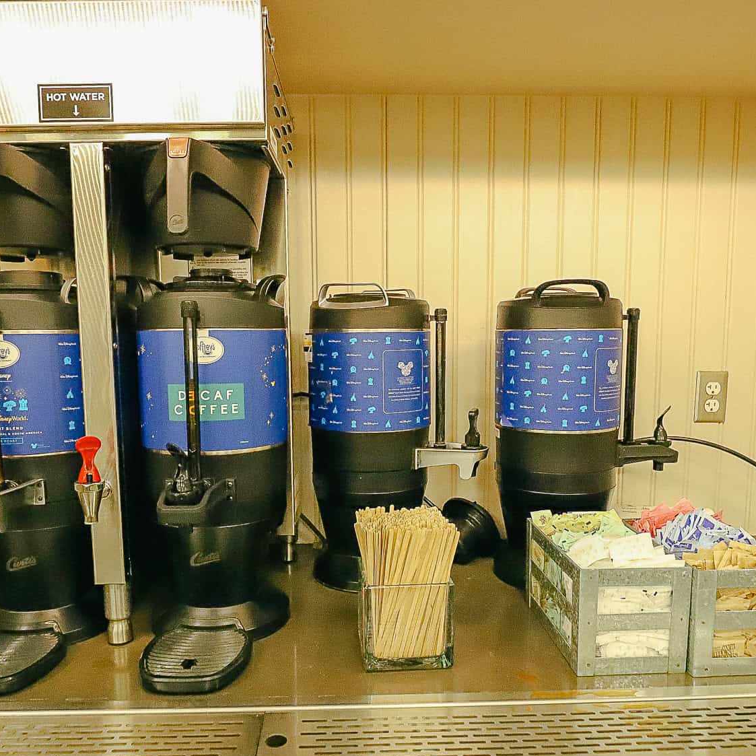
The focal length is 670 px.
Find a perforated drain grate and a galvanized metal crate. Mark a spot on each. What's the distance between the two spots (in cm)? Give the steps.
Perforated drain grate: at (536, 736), depth: about 72.6 cm
Galvanized metal crate: at (580, 609), depth: about 81.9 cm
Difference in the image plane: about 13.4 cm
Depth difference = 81.9 - 72.6 = 9.3 cm
Straight-line distance = sqrt(difference in the image plane^2 + depth difference^2) = sqrt(13.4^2 + 9.3^2) = 16.3 cm
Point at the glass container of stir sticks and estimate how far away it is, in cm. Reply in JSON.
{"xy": [406, 589], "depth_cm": 83.2}
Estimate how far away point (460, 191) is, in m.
1.275
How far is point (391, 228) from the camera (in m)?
1.276
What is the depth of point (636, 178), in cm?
128.3
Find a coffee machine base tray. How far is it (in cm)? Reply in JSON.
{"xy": [48, 619], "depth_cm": 90.5}
